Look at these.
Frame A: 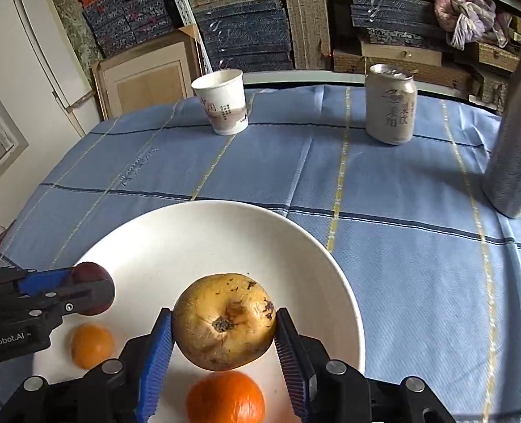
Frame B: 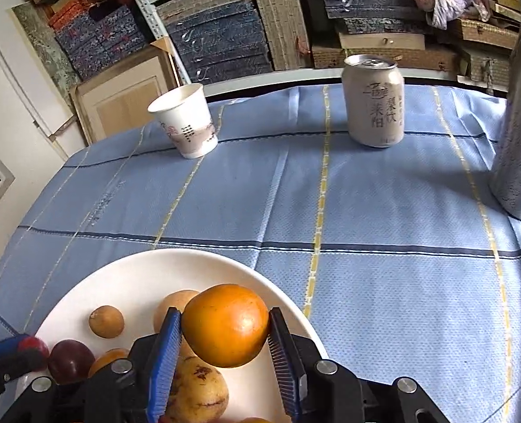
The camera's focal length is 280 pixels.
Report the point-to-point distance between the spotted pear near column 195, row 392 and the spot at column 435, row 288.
170mm.

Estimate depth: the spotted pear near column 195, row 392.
113mm.

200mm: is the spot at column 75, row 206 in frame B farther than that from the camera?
Yes.

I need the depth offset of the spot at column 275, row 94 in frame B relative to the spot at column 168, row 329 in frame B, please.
302mm.

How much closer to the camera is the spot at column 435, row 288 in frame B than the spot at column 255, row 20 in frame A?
811mm.

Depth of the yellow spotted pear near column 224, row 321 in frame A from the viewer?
101mm.

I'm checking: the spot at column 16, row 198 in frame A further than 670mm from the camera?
Yes.

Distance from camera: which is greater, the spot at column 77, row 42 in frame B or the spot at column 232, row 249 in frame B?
The spot at column 77, row 42 in frame B.

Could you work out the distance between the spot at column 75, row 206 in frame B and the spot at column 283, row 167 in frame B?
324mm.

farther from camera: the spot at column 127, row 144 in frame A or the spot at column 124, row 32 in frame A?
The spot at column 124, row 32 in frame A.

